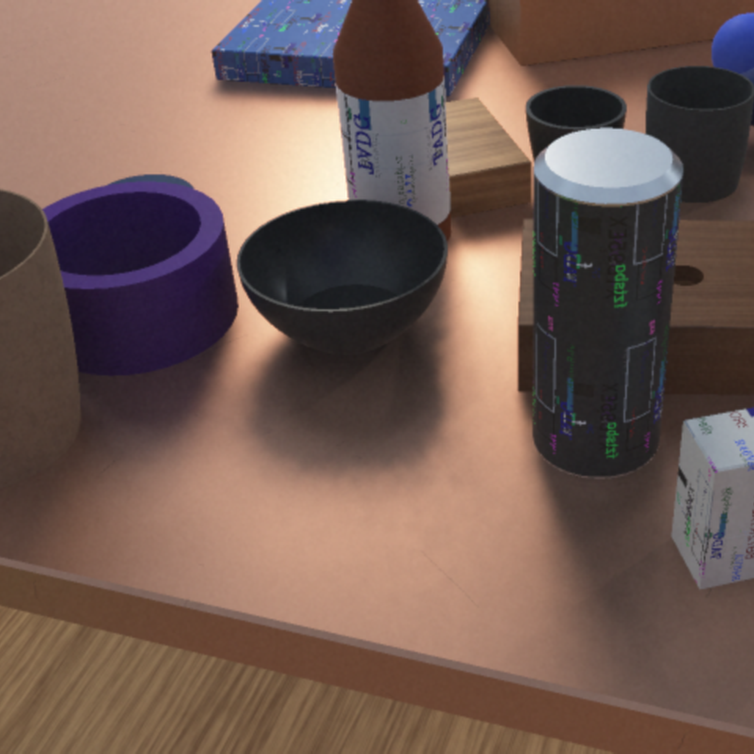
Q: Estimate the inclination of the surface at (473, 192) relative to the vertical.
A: 0 degrees
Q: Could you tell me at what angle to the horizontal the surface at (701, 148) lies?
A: 88 degrees
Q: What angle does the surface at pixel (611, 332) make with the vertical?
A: 0 degrees
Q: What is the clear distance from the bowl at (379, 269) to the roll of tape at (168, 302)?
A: 1.0 centimeters
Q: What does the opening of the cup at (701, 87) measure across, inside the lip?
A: 5.5 centimeters
